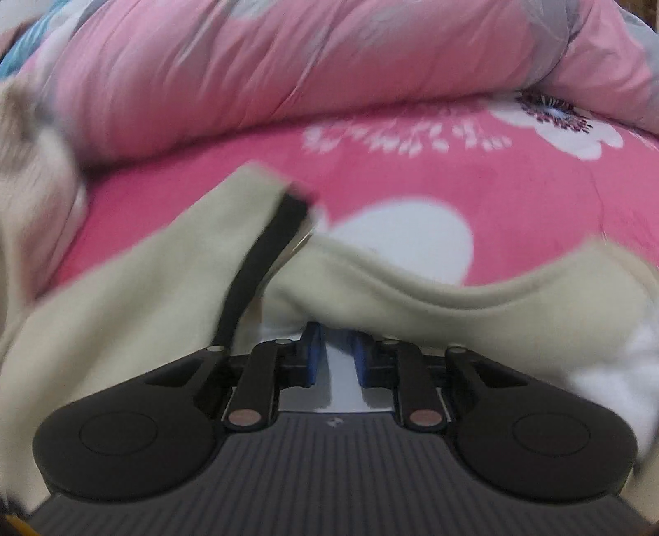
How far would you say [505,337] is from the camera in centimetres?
9.3

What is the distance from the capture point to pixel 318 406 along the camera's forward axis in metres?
0.115

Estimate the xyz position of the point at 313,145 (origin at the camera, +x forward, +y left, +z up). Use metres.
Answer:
(0.261, 0.020, 0.105)

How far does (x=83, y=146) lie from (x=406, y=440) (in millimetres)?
394

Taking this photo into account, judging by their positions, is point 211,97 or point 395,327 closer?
point 395,327

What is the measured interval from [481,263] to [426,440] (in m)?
0.128

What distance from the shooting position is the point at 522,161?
0.723 feet

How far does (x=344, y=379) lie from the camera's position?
0.396 ft

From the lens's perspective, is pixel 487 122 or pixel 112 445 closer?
pixel 112 445

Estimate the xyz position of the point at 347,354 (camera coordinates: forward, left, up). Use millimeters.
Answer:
(126, -5, -39)

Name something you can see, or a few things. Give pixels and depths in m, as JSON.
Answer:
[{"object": "rolled pink quilt", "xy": [330, 66], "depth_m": 0.228}, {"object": "pink flowered sheet", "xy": [412, 173], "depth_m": 0.219}]

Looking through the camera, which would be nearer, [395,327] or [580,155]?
[395,327]

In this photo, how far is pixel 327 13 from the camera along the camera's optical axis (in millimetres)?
192

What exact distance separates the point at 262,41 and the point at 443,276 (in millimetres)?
233

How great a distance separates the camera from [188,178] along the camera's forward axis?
26.5 cm

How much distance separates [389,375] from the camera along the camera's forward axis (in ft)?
0.299

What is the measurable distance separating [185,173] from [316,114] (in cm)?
14.4

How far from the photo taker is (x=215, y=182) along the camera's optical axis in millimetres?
251
